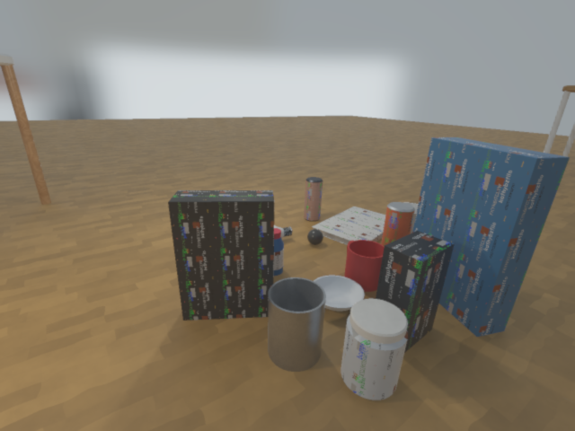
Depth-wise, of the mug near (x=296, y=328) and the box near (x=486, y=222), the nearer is the mug.
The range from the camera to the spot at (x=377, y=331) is 36 centimeters.
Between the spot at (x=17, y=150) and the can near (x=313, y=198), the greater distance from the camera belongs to the spot at (x=17, y=150).
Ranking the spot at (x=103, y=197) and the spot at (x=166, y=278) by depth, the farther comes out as the spot at (x=103, y=197).
